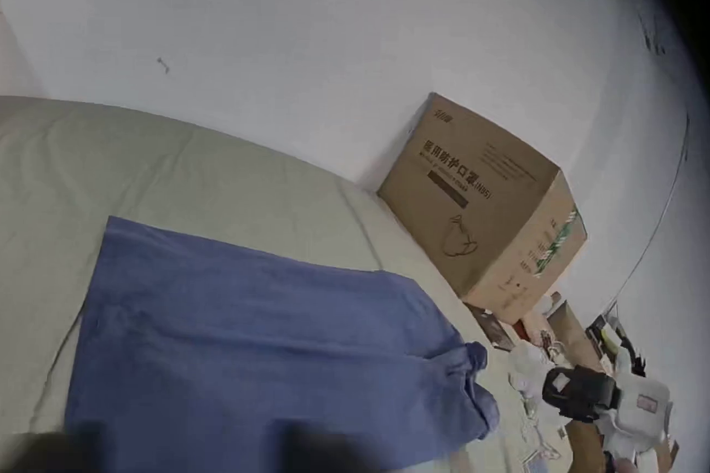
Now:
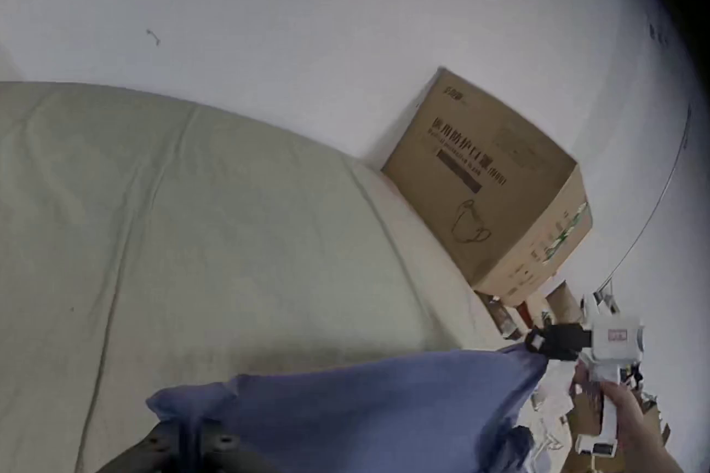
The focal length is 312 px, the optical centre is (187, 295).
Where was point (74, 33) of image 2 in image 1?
[94, 58]
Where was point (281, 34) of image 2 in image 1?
[278, 64]
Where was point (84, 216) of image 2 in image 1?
[88, 202]
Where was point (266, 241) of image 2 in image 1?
[243, 235]
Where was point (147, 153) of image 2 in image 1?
[149, 162]
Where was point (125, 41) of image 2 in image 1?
[138, 68]
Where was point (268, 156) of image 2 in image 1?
[259, 172]
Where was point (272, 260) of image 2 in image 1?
[246, 249]
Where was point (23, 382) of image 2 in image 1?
[21, 309]
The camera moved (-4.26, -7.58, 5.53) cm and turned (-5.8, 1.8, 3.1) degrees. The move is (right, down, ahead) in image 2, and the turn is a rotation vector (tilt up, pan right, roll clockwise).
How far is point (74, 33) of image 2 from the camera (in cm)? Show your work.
Same point in image 1: (94, 58)
Lens distortion: too large to triangulate
Depth: about 60.8 cm
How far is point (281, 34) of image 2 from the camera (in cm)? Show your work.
Same point in image 1: (278, 64)
Lens distortion: too large to triangulate
Depth: about 65.3 cm
